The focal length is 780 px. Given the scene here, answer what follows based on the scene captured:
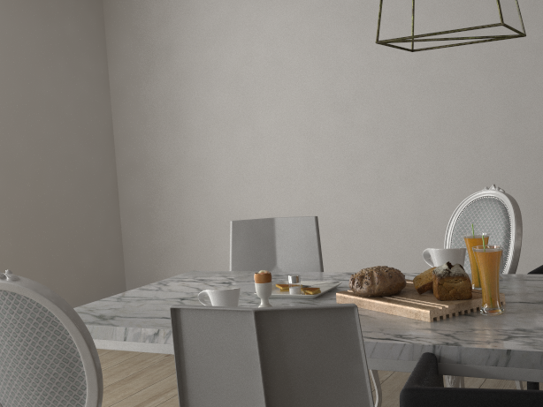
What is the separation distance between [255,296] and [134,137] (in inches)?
142

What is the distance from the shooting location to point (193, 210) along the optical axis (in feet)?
18.4

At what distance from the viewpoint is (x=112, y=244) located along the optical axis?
5825mm

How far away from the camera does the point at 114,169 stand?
5.87m

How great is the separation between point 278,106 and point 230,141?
1.44ft

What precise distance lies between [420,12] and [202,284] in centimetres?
276

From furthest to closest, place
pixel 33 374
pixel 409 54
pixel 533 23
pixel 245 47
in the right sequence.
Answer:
1. pixel 245 47
2. pixel 409 54
3. pixel 533 23
4. pixel 33 374

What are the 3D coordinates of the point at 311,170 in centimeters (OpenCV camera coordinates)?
(26, -22, 517)

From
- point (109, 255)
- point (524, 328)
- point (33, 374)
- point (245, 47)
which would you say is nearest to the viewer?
point (33, 374)

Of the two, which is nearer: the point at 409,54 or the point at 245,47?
the point at 409,54

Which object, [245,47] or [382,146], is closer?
[382,146]

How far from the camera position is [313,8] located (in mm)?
5056

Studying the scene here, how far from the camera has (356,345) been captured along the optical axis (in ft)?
4.73

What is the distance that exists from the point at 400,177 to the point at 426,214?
0.28 metres

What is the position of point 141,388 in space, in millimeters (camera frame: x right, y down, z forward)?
(-586, 827, 3527)

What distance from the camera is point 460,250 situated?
2394mm

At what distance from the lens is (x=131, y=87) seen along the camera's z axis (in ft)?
18.9

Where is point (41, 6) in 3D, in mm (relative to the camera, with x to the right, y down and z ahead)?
(-1572, -1346, 5206)

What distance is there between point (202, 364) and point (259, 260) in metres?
1.72

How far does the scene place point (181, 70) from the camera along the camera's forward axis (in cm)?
555

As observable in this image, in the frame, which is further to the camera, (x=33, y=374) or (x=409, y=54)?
(x=409, y=54)

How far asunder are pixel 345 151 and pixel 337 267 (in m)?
0.76

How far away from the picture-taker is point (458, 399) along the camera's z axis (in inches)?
54.0
